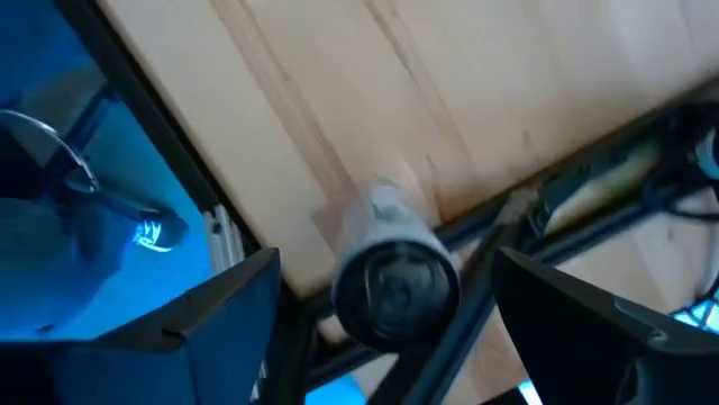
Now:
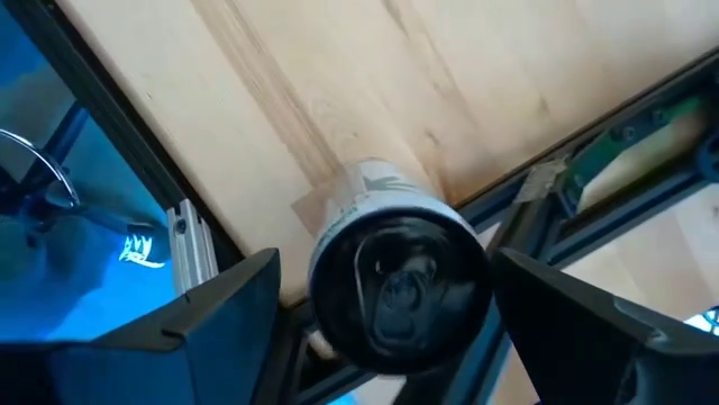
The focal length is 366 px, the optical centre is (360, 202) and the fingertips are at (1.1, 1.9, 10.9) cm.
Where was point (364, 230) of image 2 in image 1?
[374, 253]
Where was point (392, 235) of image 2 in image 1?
[394, 261]
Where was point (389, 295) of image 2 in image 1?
[389, 298]
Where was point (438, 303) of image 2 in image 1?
[423, 302]
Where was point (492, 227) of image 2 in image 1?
[474, 243]
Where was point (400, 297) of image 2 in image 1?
[396, 299]
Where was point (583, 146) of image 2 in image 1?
[555, 177]
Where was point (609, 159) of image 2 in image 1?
[574, 189]
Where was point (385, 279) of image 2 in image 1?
[386, 286]
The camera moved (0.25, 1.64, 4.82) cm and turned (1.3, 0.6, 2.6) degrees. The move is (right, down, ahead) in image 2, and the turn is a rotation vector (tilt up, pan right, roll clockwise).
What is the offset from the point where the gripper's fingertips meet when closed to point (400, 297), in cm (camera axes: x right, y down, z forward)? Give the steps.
Match in image 1: (396, 299)
Lens distortion: small
Corrected for the turn = (396, 299) rotated by (-1.3, -0.6, -2.6) degrees = (397, 306)
Disparity in y = 306 - 297 = 9 px, too small to triangulate
Depth ≈ 11.3 cm
Right of the camera = (x - centre x) × depth / focal length = (400 - 360) × 11.3 / 366 = 1.2 cm
Down from the camera = (y - centre y) × depth / focal length = (297 - 202) × 11.3 / 366 = 2.9 cm
Offset = (right, down, depth) - fingertips = (1.2, 2.9, 11.3) - (1.1, 1.9, 10.9) = (0.1, 1.0, 0.4) cm
Between the fingers? maybe
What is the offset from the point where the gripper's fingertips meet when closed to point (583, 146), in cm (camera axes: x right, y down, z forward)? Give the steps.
Match in image 1: (555, 177)
Lens distortion: small
Corrected for the turn = (555, 177) rotated by (-1.3, -0.6, -2.6) degrees = (549, 177)
Disparity in x = 549 - 583 = -34 px
Pixels from centre = 549 - 360 = 189 px
Depth = (focal length × move right - pixels from centre × move ahead) / disparity = (366 × 0.25 - 189 × 4.82) / (-34) = (91.5 - 910.98) / (-34) = -819.48 / (-34) = 24.1 cm
Right of the camera = (x - centre x) × depth / focal length = (583 - 360) × 24.1 / 366 = 14.7 cm
Down from the camera = (y - centre y) × depth / focal length = (146 - 202) × 24.1 / 366 = -3.7 cm
Offset = (right, down, depth) - fingertips = (14.7, -3.7, 24.1) - (1.1, 1.9, 10.9) = (13.6, -5.6, 13.2) cm
Between the fingers? no
